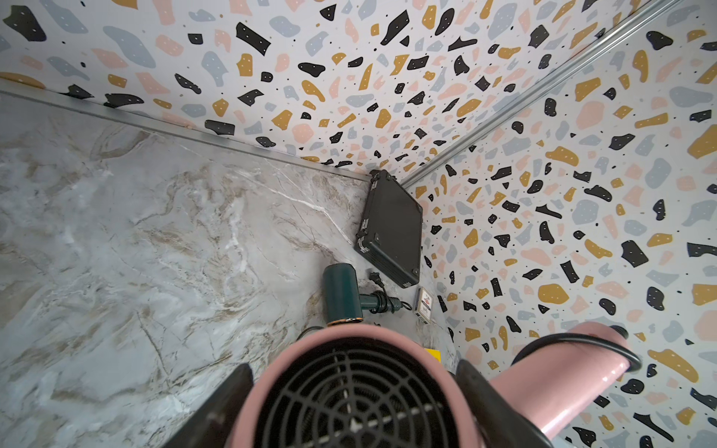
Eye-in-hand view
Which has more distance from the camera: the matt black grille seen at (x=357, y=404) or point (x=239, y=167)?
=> Point (x=239, y=167) is further away.
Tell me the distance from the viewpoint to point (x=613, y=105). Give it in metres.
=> It's roughly 0.601 m from the lens.
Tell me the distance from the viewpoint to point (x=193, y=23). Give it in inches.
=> It's 13.3 in away.
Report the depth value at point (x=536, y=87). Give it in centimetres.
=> 67.9 cm, roughly.
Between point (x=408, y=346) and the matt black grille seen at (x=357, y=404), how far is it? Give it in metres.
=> Roughly 0.020 m.
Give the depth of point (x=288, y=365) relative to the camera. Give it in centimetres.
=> I'd estimate 7.2 cm.
